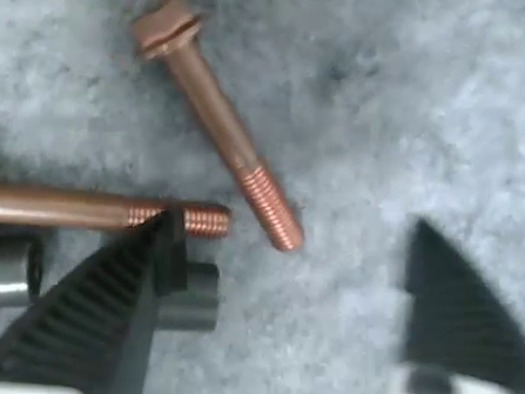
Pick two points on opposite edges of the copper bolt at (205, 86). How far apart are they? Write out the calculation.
Actual size ≈ 7.1 cm
Endpoints: (154, 12), (299, 222)
Size in pixels = √((299 − 154)² + (222 − 12)²) = 255 px
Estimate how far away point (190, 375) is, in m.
0.16
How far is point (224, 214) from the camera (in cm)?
14.3
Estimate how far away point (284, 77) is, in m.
0.14
